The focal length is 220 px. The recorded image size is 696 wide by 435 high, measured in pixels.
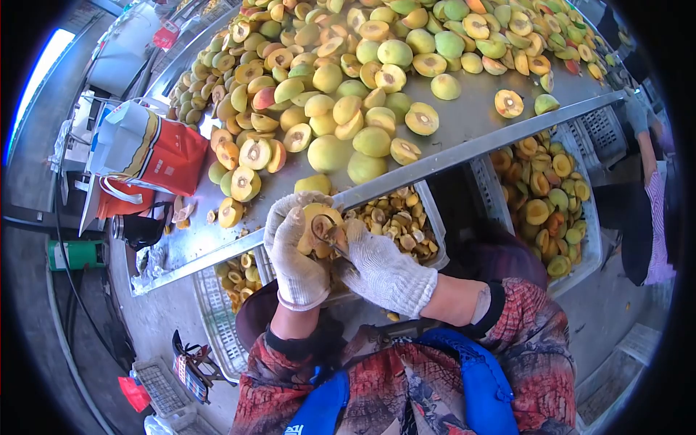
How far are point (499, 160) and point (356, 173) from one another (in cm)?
40.1

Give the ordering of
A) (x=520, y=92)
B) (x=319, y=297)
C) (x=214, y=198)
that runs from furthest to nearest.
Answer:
(x=214, y=198), (x=520, y=92), (x=319, y=297)

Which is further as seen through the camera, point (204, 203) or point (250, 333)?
point (204, 203)

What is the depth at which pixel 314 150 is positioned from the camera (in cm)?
37.2

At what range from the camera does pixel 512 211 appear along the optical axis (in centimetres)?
45.4

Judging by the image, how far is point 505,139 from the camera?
0.880 ft

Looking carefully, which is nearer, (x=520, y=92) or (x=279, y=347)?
(x=279, y=347)

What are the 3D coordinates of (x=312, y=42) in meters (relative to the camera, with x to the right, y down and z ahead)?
(-0.072, -0.407, 0.401)

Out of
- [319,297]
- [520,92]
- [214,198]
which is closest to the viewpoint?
[319,297]

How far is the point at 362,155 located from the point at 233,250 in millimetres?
290

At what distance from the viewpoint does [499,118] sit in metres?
0.326

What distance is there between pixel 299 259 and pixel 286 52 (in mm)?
474

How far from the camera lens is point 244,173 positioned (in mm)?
401

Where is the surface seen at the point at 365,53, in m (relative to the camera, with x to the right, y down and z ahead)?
(0.046, -0.323, 0.353)

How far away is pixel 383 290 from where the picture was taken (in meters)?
0.225

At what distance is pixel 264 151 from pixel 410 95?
1.015 ft

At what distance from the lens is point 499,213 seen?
440mm

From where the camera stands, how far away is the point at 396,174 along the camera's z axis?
1.018ft

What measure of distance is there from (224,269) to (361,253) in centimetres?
74.2

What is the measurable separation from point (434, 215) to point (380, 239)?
0.833 ft

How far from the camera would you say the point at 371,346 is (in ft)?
1.217

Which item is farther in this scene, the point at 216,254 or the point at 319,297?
the point at 216,254

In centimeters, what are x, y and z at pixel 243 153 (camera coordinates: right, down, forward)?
(-19.2, -12.0, 38.9)
